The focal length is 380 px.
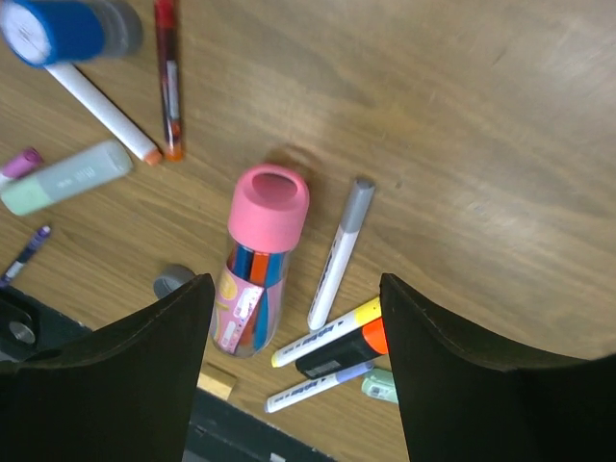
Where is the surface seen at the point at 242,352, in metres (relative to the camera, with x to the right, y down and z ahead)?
(-0.046, 0.080, 0.252)

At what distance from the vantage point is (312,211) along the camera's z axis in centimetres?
23.7

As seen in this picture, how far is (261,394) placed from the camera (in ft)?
1.151

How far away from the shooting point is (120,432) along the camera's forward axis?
0.077m

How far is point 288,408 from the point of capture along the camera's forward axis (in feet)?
1.150

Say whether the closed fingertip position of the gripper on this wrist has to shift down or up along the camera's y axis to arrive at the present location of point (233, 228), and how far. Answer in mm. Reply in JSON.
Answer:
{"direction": "up", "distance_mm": 22}

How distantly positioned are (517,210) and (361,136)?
0.306 feet

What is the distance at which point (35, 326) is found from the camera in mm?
387

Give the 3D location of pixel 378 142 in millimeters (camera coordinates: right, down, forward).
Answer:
(37, -49, 204)

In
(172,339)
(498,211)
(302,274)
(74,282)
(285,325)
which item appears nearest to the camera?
(172,339)

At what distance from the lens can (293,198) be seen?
0.204m

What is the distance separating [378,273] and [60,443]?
8.06 inches

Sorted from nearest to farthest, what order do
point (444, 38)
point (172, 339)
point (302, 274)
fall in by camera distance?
point (172, 339) → point (444, 38) → point (302, 274)

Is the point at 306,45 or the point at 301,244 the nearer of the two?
the point at 306,45

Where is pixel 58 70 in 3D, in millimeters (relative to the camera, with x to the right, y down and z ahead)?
(-151, -97, 223)

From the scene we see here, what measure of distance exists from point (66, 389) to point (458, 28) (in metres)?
0.192

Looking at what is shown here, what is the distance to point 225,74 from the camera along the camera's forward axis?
20.7cm

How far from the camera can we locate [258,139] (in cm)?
22.2

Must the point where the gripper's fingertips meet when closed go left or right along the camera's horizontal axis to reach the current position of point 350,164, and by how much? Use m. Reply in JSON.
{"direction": "right", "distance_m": 0.029}

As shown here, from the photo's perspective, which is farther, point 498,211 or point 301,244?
point 301,244

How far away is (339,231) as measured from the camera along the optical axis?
23.1cm

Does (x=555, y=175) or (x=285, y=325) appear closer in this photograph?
(x=555, y=175)

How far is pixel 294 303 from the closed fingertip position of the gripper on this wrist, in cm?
13.6

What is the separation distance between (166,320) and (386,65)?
0.506 ft

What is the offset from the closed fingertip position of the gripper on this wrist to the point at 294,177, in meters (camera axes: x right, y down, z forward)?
(-0.003, -0.049, 0.055)

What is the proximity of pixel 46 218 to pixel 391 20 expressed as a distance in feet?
0.979

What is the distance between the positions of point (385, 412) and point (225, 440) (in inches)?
7.64
